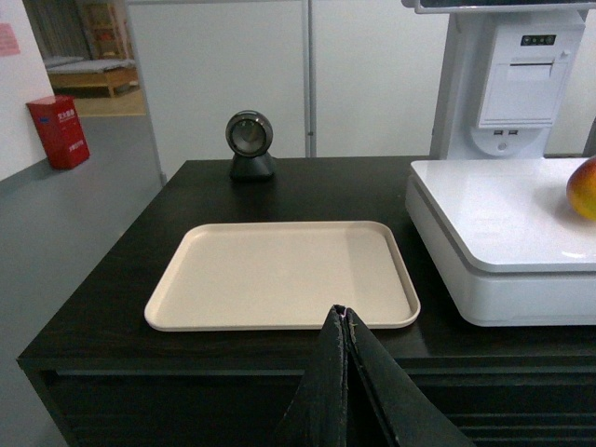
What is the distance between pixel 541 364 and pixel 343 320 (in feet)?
1.204

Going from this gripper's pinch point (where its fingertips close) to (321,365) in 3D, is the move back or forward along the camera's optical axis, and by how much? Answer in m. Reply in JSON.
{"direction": "back", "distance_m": 0.024}

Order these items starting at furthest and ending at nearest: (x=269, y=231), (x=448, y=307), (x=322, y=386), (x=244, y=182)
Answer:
1. (x=244, y=182)
2. (x=269, y=231)
3. (x=448, y=307)
4. (x=322, y=386)

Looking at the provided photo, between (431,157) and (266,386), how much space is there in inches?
21.10

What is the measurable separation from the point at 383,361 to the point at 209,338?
1.148 feet

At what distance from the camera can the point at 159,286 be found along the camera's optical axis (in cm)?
45.2

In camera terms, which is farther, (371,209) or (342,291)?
(371,209)

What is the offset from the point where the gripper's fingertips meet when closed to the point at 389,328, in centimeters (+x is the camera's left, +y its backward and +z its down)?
(-7.8, -28.8, 7.8)

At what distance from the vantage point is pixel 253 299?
44.4 cm

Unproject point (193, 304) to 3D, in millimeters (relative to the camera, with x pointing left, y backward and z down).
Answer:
(133, -439, 85)

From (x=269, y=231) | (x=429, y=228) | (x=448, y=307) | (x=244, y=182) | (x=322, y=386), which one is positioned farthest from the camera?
(x=244, y=182)

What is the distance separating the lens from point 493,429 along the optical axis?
39.5cm

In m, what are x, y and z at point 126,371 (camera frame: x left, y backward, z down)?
(0.186, -0.384, 0.144)

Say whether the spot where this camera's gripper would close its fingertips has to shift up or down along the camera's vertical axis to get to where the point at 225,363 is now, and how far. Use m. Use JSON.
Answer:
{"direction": "down", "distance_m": 0.109}

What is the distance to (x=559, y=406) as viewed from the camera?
0.381 meters

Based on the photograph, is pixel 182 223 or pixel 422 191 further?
pixel 182 223

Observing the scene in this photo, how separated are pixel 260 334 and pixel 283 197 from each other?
0.337m

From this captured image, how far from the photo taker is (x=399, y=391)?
0.069 m

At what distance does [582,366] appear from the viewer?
1.191 ft

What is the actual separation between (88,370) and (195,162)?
1.840 feet

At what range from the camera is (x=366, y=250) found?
52.6 cm

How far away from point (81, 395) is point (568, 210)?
0.578 meters

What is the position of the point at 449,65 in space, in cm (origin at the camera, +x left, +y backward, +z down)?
(-24.0, -62.5, -27.9)

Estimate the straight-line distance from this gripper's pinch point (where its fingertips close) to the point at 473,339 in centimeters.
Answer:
33.5

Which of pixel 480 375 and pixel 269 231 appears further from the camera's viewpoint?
pixel 269 231

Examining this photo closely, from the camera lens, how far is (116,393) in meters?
0.397

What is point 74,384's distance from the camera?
0.394 meters
